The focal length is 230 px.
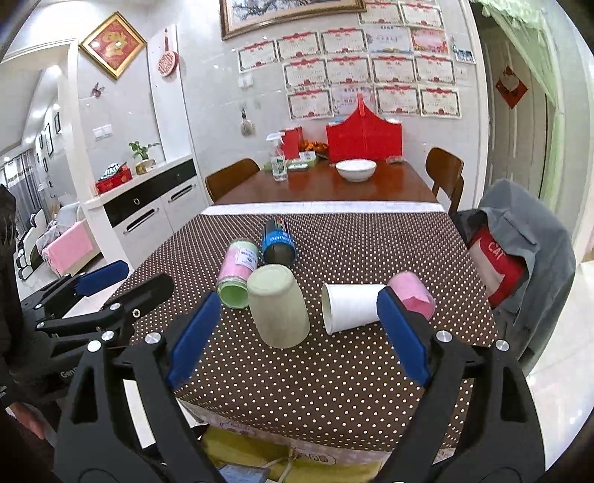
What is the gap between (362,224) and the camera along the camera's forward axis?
1.870ft

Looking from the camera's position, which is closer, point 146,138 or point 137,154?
point 137,154

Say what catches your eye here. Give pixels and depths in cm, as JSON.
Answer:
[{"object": "green cup", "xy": [278, 307], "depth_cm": 26.3}, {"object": "white paper cup", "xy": [351, 307], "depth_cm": 27.8}, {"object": "pink cup", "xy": [412, 297], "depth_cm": 26.6}]

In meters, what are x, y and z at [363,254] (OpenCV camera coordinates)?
(0.135, 0.053, 0.463)

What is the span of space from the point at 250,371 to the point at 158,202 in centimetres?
138.6

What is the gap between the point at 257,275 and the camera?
28.6 centimetres

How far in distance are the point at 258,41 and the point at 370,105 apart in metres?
0.844

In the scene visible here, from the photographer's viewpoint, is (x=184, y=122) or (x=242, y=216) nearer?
(x=242, y=216)

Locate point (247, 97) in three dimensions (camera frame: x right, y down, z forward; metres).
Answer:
(-0.334, -0.871, 1.321)

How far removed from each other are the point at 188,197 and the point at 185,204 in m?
0.061

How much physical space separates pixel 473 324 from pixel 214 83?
1.794 m

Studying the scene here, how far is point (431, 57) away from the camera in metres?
0.905

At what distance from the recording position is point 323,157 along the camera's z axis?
1298 millimetres

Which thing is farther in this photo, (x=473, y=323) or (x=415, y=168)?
(x=415, y=168)

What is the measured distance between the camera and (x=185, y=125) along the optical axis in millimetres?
1486

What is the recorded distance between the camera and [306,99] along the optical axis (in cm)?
125.6

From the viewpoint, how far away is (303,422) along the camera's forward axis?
0.193 meters

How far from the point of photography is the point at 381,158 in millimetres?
1144
